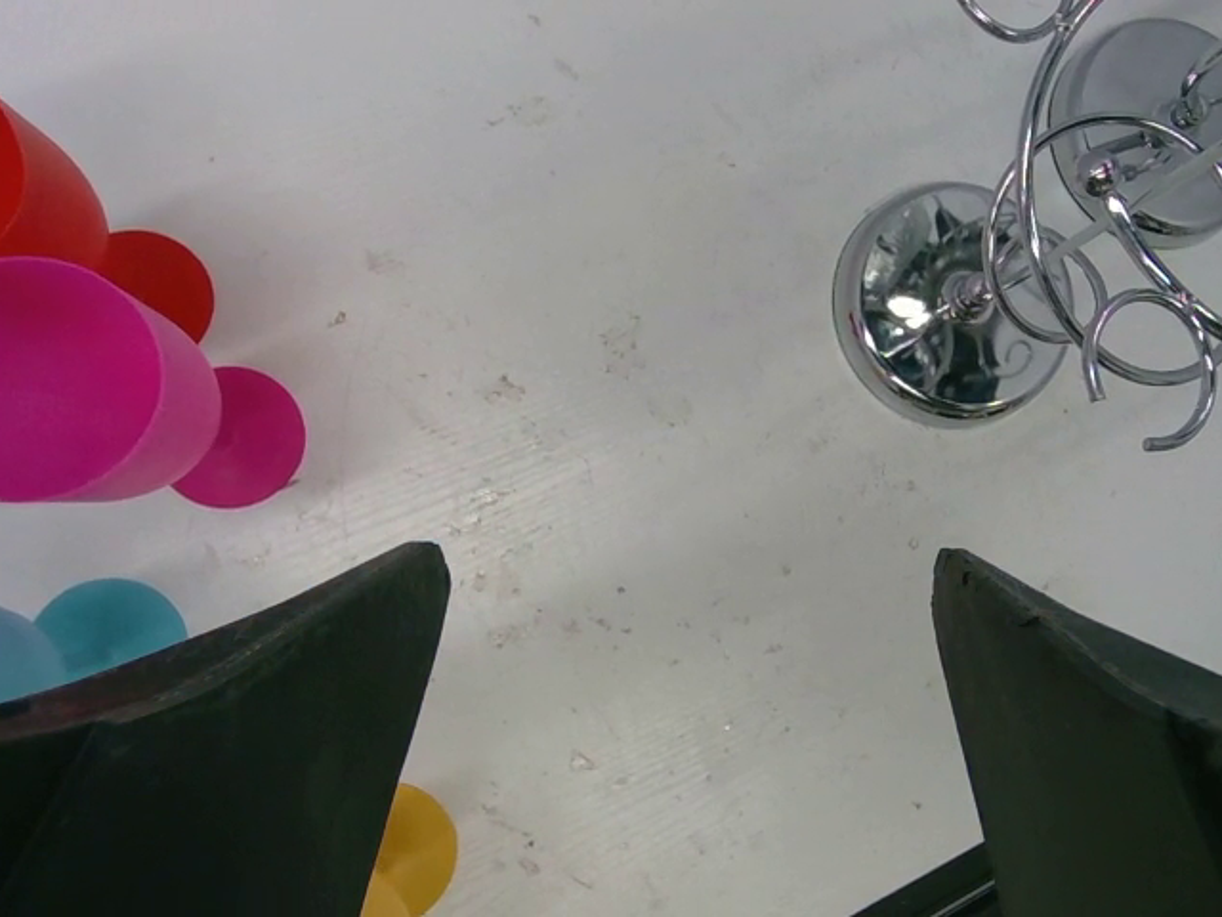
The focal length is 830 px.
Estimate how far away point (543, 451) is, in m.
0.46
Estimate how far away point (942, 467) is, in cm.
49.4
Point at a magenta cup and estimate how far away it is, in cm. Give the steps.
Position in the image: (63, 390)
Opposite edges: (65, 262), (65, 499)
Size in pixels = 499 - 262 = 237 px
Actual size: about 7.9 cm
Distance = focal length * actual size / size in pixels = 830 * 7.9 / 237 = 27.7 cm
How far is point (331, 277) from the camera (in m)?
0.44
